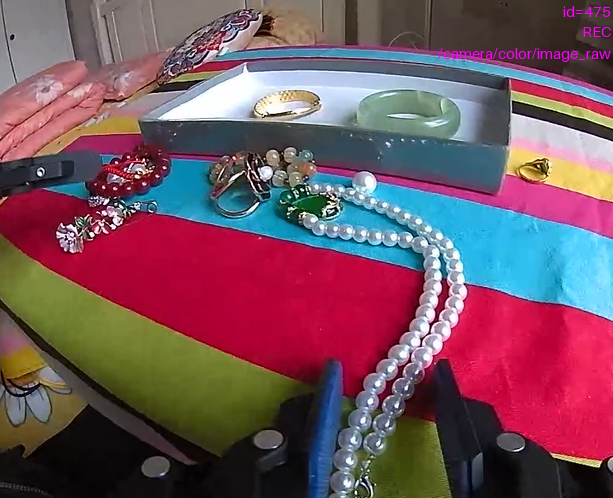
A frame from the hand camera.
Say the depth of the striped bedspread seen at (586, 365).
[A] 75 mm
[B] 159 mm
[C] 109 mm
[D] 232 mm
C
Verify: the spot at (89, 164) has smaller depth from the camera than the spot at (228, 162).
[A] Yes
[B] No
A
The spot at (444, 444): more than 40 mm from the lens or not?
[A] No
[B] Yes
B
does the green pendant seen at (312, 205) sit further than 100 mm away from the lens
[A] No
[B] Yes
B
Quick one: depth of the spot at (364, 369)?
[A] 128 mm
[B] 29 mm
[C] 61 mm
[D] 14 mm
A
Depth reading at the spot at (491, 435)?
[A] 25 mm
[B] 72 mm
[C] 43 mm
B
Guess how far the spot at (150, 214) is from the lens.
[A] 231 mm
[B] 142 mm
A
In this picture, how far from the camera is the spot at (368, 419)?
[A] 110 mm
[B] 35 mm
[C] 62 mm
A
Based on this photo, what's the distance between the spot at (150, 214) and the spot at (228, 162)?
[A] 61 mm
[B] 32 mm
A
